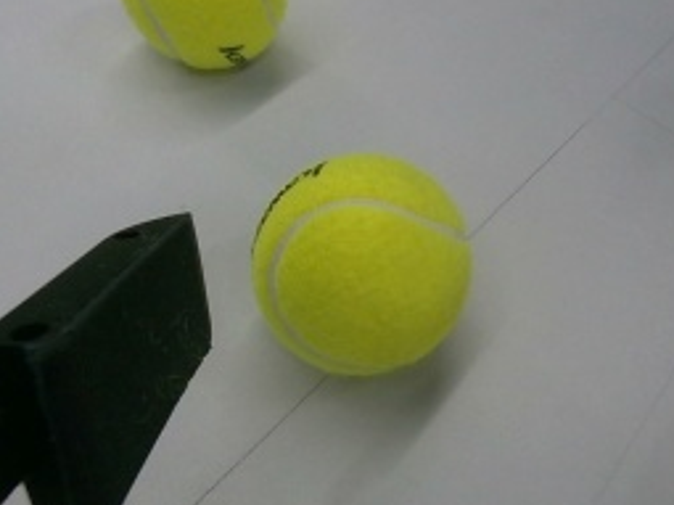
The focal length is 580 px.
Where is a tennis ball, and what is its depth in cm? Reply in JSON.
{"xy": [360, 263], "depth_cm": 14.6}
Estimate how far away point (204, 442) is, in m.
0.175
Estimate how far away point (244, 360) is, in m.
0.190
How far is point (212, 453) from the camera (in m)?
0.174
